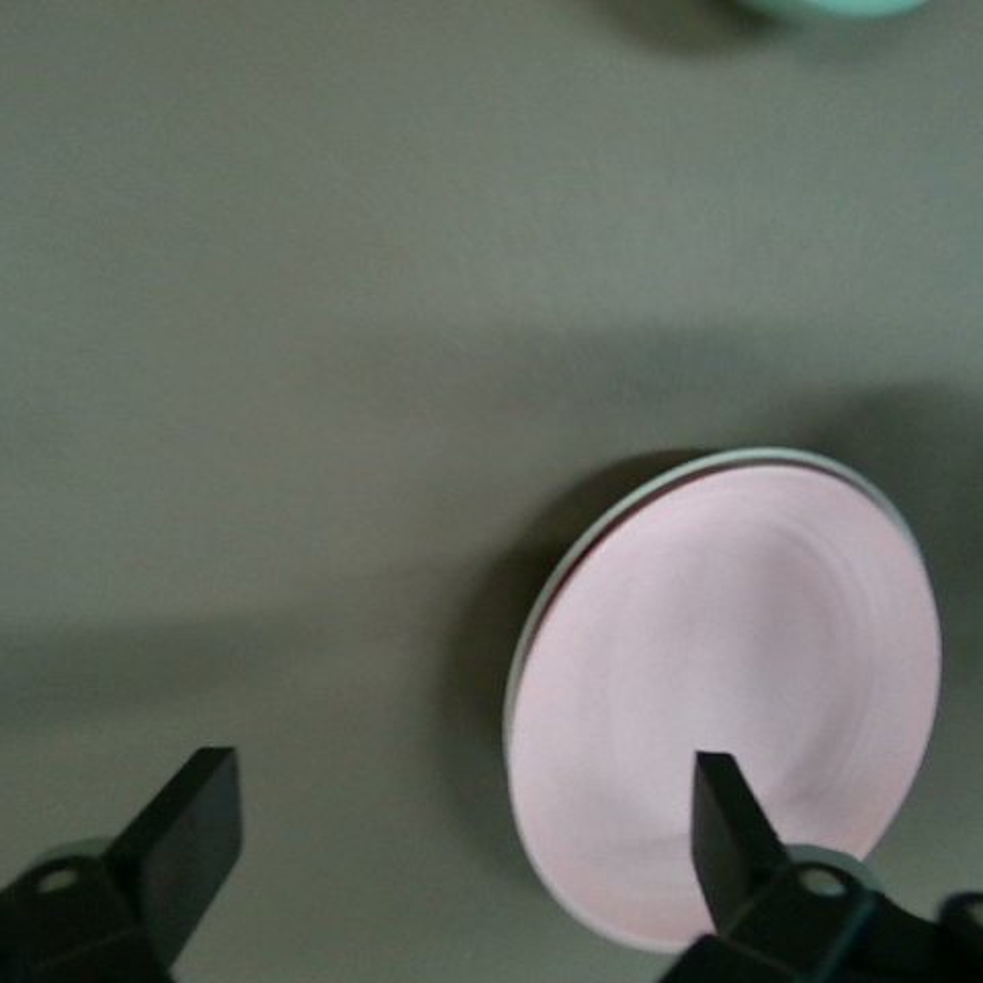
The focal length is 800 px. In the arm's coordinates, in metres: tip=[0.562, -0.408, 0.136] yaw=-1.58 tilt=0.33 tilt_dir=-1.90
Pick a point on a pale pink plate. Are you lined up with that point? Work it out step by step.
Pale pink plate: at (742, 613)
Going straight down, the gripper lands at: (372, 610)
Error right in the picture ≈ 0.143 m
Error up in the picture ≈ -0.014 m
Picture right, in the arm's axes = (cos(yaw), sin(yaw)) = (cos(-1.58), sin(-1.58)) = (-0.009, -1.000)
Picture up, in the arm's axes = (-sin(yaw), cos(yaw)) = (1.000, -0.009)
Move = error right × picture right + error up × picture up = 0.143 × (-0.009, -1.000) + (-0.014) × (1.000, -0.009) = (-0.015, -0.143) m
New position = tip + move = (0.562, -0.408) + (-0.015, -0.143) = (0.547, -0.551) m
Length of the move = √((-0.015)² + (-0.143)²) = 0.144 m
Lined up (within 0.02 m)? 0.144 ≥ 0.02, so no
